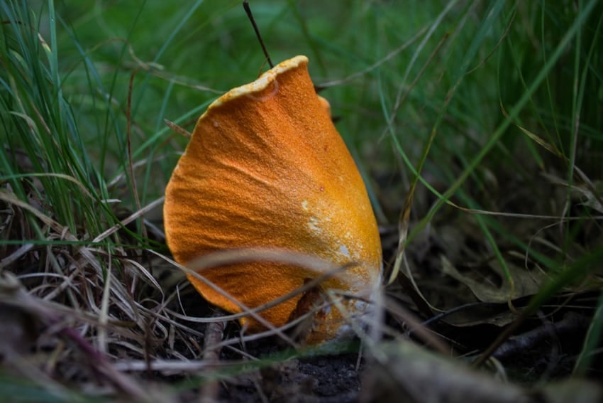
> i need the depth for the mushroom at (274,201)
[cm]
29.3
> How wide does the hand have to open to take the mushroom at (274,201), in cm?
8.4
